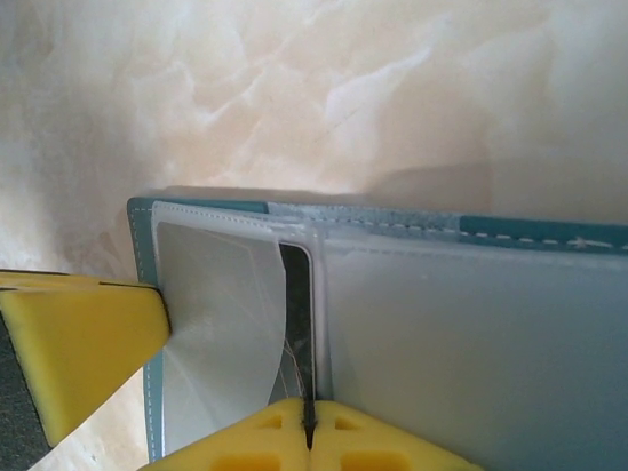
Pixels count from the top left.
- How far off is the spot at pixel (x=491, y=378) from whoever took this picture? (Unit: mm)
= 63
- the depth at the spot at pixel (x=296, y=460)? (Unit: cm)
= 6.5
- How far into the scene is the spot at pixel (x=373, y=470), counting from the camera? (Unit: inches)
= 2.7
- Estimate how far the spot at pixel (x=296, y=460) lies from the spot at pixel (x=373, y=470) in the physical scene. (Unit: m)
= 0.013
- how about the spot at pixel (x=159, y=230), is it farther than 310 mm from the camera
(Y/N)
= N
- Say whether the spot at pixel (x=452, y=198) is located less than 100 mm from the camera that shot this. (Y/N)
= Y
